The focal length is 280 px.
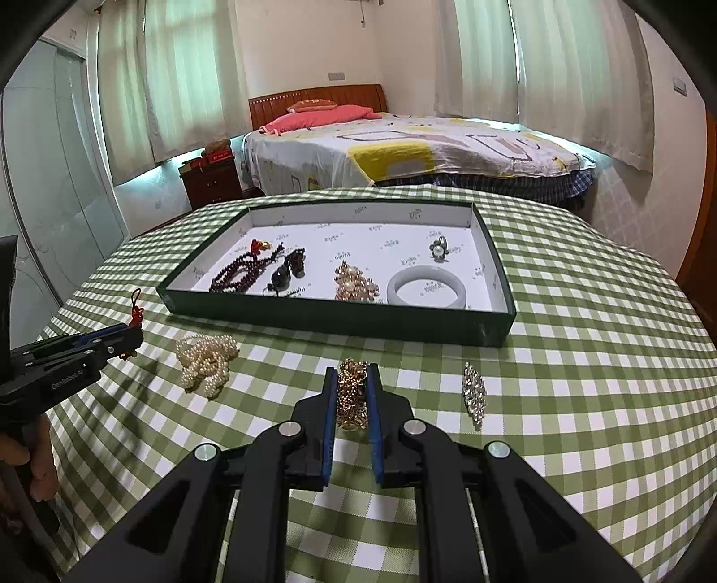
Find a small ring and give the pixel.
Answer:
(438, 248)

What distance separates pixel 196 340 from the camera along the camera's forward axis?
0.216 meters

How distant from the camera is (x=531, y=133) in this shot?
43.98 inches

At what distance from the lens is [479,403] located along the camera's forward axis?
14.9 centimetres

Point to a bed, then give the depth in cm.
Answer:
(403, 152), 54.8 cm

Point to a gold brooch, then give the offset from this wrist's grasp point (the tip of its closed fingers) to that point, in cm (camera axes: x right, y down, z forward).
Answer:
[356,284], offset (0.5, -5.6, 10.6)

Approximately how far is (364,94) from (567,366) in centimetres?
297.3

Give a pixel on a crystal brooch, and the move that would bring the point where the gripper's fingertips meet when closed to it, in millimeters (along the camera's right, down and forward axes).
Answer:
(474,395), offset (77, 18, 25)

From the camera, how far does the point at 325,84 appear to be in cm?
200.8

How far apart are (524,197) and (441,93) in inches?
57.18

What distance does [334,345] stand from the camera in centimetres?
20.5

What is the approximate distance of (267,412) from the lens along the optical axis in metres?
0.165

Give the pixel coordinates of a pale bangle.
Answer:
[426,291]

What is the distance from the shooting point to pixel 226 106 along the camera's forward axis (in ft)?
5.533

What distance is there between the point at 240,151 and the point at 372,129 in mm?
1651

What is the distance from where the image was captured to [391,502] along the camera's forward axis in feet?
0.380

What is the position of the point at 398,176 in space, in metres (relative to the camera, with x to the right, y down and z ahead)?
(0.112, -0.303, 0.575)

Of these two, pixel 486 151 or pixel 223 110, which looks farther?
pixel 223 110

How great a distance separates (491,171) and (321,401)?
0.845m

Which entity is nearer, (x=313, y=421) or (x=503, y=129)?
(x=313, y=421)

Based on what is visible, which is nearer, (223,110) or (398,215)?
(398,215)

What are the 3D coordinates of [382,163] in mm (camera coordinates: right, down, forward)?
(71, -319, 545)
